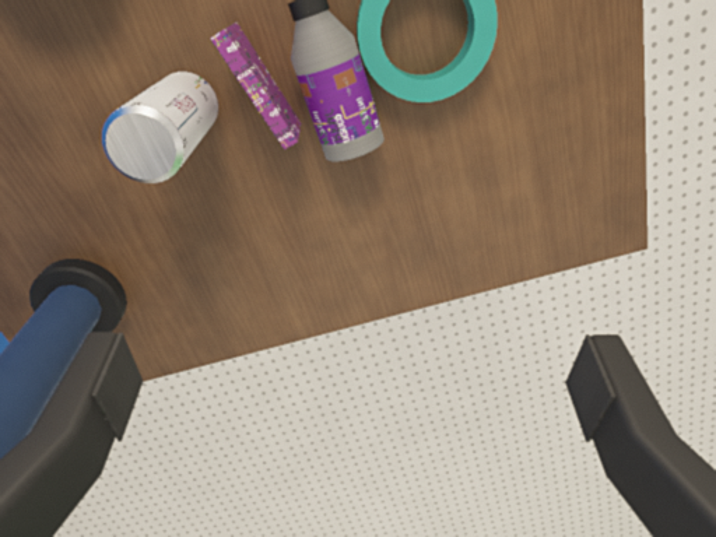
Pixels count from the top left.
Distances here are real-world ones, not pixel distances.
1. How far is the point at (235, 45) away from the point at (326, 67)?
7cm.
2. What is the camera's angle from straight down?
30°.
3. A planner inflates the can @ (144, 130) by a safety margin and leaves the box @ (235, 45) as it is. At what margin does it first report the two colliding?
4cm.
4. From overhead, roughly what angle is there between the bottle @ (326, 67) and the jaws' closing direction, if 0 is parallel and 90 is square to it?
72°.
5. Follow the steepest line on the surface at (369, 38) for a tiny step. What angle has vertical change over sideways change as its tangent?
0°.
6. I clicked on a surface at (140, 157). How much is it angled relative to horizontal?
0°.
